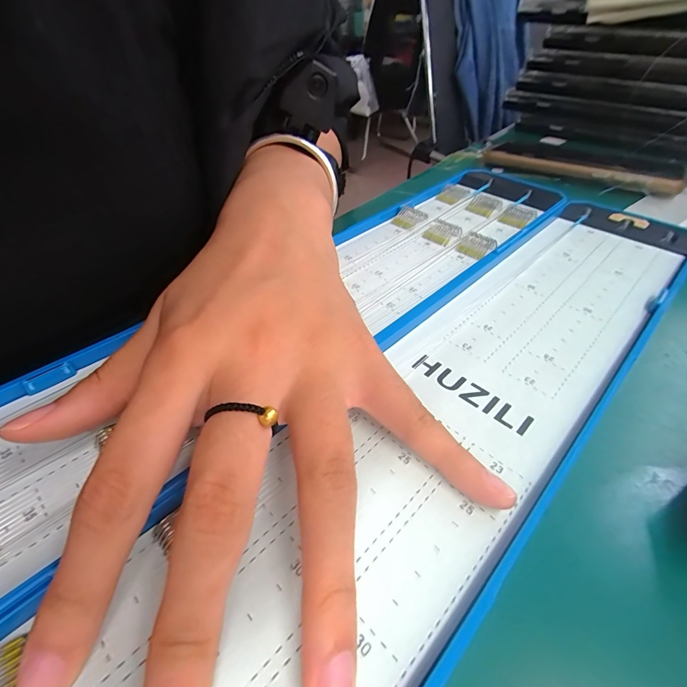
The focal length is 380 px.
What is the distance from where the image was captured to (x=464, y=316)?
0.198 m

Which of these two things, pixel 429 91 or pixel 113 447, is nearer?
pixel 113 447

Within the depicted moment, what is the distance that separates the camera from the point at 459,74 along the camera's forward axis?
73.3 cm

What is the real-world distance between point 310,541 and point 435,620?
0.040 meters

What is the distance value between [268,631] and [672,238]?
12.71 inches

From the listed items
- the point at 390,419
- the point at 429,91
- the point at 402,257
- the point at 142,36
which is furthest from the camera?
the point at 429,91

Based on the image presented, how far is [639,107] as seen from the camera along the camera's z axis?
426 millimetres

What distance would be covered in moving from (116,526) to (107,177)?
0.492 ft

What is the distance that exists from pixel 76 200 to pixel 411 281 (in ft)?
0.556

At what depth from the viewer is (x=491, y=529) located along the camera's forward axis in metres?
0.120

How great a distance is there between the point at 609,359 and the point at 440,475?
0.342ft

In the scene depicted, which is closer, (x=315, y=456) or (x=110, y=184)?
(x=315, y=456)

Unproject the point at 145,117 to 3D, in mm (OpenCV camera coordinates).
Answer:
(-91, -104, 171)

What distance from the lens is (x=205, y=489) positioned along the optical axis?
0.296 ft

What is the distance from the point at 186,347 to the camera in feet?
0.379

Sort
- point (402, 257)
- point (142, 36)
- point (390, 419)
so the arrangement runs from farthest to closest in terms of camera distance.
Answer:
1. point (402, 257)
2. point (142, 36)
3. point (390, 419)

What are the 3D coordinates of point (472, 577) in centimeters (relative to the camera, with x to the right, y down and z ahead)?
(3.7, 6.7, 10.9)

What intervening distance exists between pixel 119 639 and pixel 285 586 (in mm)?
44

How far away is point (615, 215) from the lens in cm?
28.1

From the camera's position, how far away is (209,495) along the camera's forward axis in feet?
0.294

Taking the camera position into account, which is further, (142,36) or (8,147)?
(142,36)

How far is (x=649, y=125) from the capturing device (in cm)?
43.5

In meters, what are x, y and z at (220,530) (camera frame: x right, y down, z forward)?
(-0.029, 0.044, 0.087)
